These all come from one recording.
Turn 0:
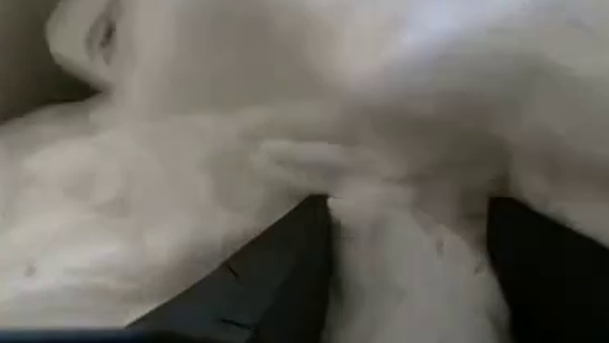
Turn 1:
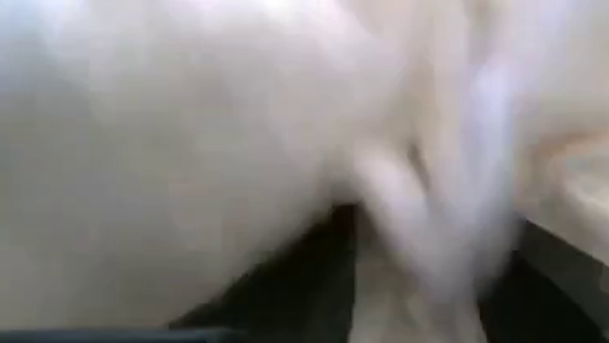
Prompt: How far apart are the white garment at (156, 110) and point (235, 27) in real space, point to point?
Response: 2.0 centimeters

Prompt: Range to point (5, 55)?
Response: 10.0 centimeters

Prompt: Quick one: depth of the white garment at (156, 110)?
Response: 9.7 centimeters

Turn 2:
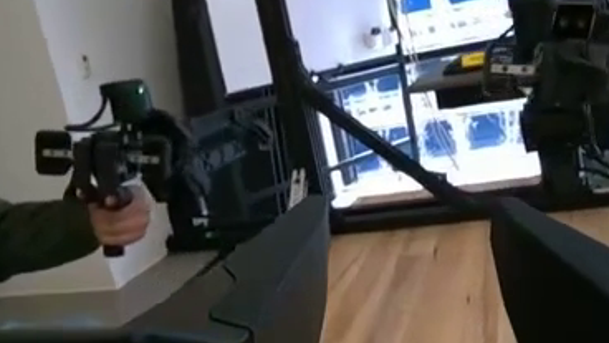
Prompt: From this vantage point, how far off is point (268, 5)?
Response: 74.4 centimeters

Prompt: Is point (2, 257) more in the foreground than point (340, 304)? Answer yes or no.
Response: no

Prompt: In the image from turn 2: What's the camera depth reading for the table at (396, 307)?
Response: 55.4 centimeters

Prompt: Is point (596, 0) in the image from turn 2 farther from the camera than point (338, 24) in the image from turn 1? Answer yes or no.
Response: yes

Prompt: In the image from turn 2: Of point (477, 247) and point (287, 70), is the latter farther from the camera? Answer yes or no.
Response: yes

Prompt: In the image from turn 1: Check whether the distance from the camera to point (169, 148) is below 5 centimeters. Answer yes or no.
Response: no

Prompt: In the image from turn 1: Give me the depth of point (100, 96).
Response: 9.8 centimeters

